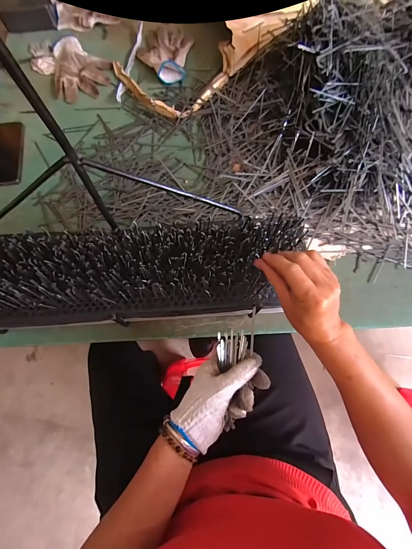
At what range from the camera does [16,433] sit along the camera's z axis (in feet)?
3.18

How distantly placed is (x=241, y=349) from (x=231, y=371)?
36 millimetres

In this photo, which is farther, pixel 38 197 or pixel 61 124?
pixel 61 124

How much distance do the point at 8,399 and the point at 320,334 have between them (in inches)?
47.75

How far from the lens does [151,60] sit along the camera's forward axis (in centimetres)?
64.1

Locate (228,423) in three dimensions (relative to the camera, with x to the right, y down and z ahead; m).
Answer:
(0.029, 0.196, 0.344)

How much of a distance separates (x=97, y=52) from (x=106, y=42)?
4.4cm

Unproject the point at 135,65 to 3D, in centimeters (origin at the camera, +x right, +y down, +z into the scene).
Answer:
(-17.8, -53.0, 66.3)

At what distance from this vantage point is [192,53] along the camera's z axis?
69.6cm

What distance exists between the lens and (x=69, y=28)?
2.323 feet

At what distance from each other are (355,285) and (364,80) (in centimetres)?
40.9

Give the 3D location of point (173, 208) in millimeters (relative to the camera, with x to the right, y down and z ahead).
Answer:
(-68, -137, 538)

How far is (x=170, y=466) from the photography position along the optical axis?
0.986 ft

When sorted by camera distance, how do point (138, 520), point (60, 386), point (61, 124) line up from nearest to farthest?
point (138, 520), point (61, 124), point (60, 386)

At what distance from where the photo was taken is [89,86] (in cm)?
63.9

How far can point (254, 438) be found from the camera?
412 millimetres

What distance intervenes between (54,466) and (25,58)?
127.2 centimetres

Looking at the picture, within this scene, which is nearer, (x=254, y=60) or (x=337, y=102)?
(x=337, y=102)

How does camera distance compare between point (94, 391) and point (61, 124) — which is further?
point (61, 124)

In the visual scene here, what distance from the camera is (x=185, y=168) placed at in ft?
1.88

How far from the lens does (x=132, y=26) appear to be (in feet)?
2.30

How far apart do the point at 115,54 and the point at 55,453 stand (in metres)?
1.28

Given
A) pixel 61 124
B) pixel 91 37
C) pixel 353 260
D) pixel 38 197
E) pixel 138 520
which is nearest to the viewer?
pixel 138 520
